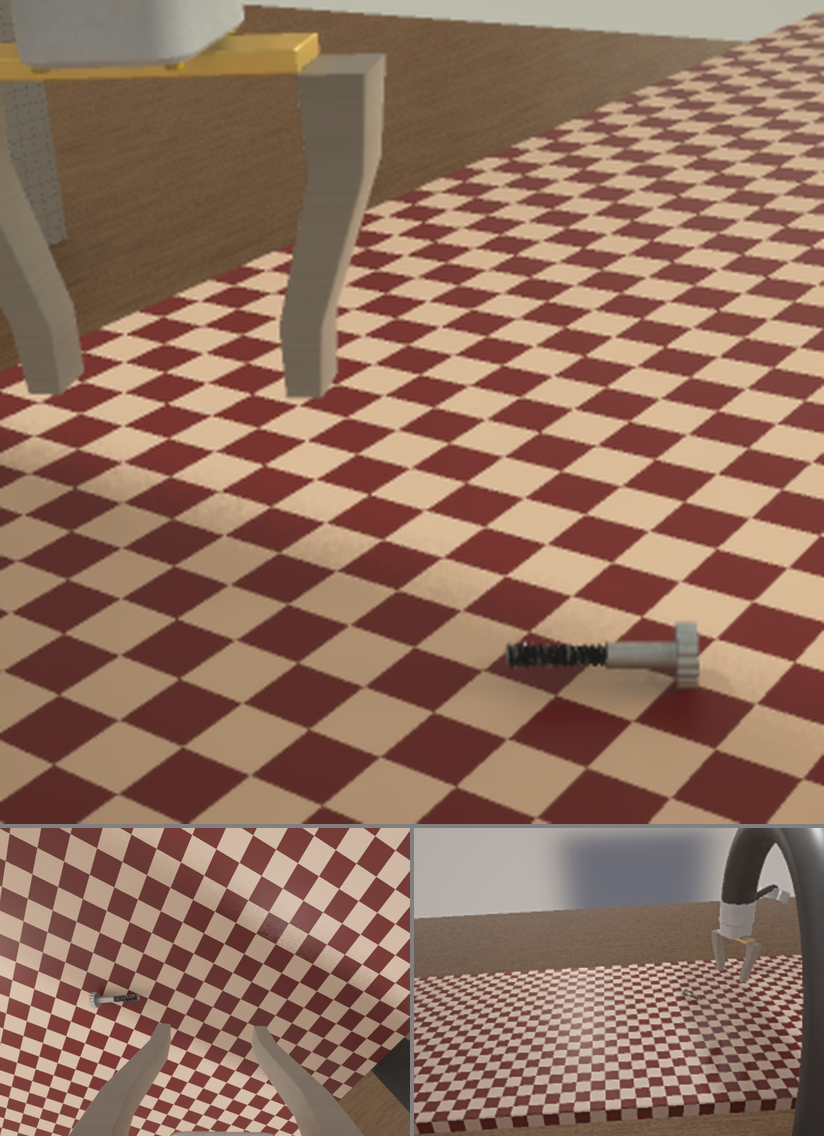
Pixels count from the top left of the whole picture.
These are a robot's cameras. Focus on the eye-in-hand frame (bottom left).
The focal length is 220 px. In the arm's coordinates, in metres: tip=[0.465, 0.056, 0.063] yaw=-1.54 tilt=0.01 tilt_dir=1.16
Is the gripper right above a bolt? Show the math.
Bolt: pixel (99, 999)
Spot straight below the gripper: (209, 983)
Gap right in the picture ≈ -0.129 m
Gap up in the picture ≈ -0.020 m
Picture right, in the arm's axes = (cos(yaw), sin(yaw)) = (cos(-1.54), sin(-1.54)) = (0.031, -1.000)
Picture up, in the arm's axes = (-sin(yaw), cos(yaw)) = (1.000, 0.031)
Move = gap right · picture right + gap up · picture up = -0.129 · (0.031, -1.000) + (-0.020) · (1.000, 0.031) = (-0.024, 0.128) m
New position = tip + move = (0.465, 0.056) + (-0.024, 0.128) = (0.441, 0.184) m
Length of the move = √((-0.024)² + 0.128²) = 0.130 m
Lined up (within 0.02 m)? 0.130 ≥ 0.02, so no
